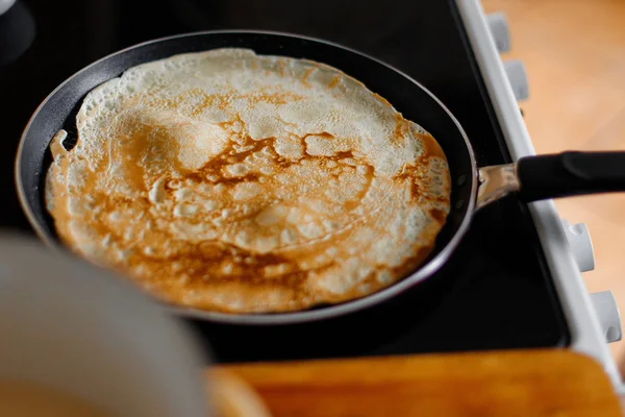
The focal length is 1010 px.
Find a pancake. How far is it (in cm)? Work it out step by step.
Location: (249, 182)
Endpoints: (49, 170), (449, 198)
Size in pixels = sqrt((449 - 49)^2 + (198 - 170)^2) = 401 px
Physical size: about 22.0 cm
Depth = focal length * physical size / size in pixels = 1010 * 22.0 / 401 = 55.4 cm
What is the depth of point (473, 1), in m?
0.689
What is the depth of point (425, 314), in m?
0.503
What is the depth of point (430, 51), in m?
0.666
